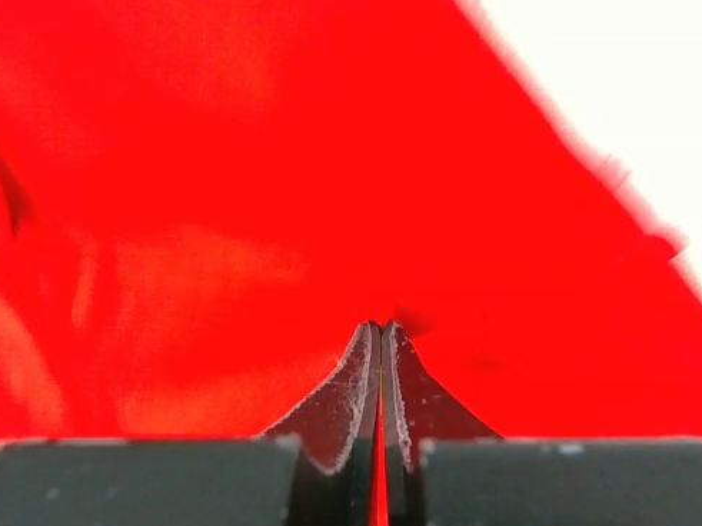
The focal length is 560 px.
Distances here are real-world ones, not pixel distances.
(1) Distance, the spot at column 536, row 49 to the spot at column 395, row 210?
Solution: Roughly 7.8 centimetres
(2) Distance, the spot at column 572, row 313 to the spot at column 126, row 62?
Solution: Roughly 18.2 centimetres
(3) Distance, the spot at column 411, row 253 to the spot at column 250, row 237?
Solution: Roughly 5.8 centimetres
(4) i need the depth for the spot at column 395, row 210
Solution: Roughly 20.1 centimetres
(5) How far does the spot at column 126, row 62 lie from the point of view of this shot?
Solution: Roughly 18.9 centimetres
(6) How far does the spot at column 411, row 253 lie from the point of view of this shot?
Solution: Roughly 20.3 centimetres
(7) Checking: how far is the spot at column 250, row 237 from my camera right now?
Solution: Roughly 20.1 centimetres
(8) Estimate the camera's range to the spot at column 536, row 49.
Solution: Roughly 19.8 centimetres
